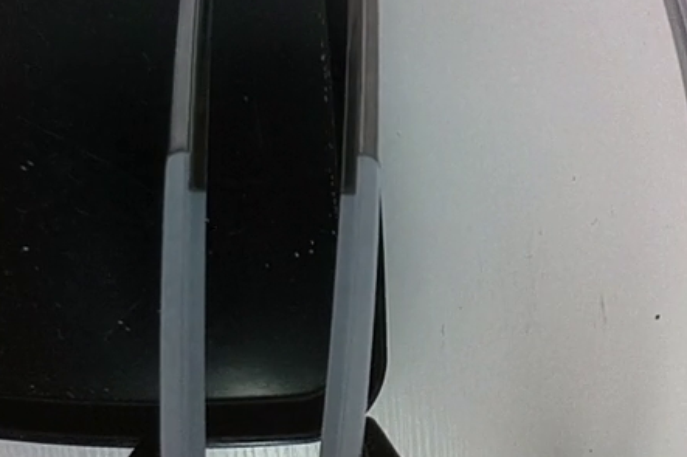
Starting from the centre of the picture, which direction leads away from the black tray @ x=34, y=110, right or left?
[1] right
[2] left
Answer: [1] right
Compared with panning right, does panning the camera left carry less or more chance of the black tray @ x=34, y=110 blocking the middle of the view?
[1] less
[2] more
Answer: [2] more
